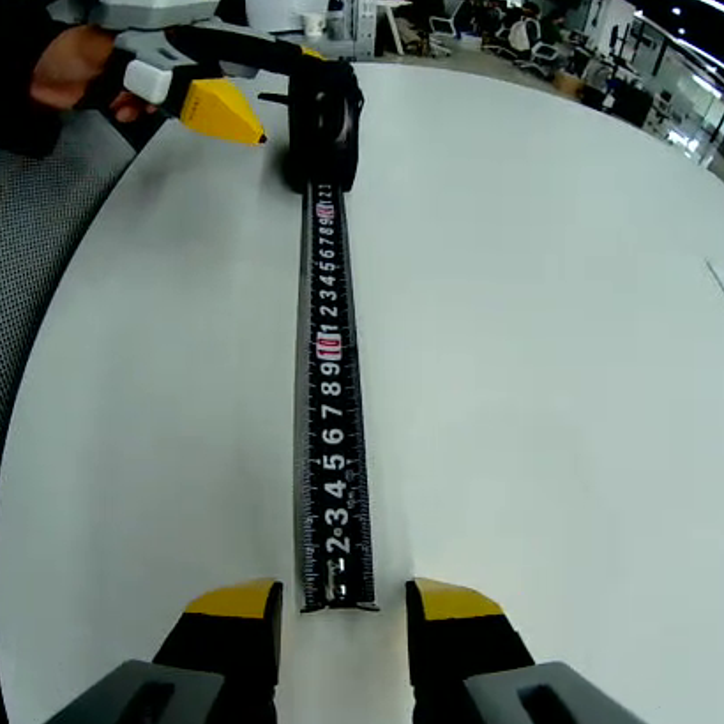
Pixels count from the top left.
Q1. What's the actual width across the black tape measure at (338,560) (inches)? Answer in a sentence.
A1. The real width of the black tape measure at (338,560) is roughly 0.9 inches.

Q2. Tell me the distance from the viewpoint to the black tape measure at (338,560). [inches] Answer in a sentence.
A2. The camera sees the black tape measure at (338,560) at a depth of 4.7 inches.

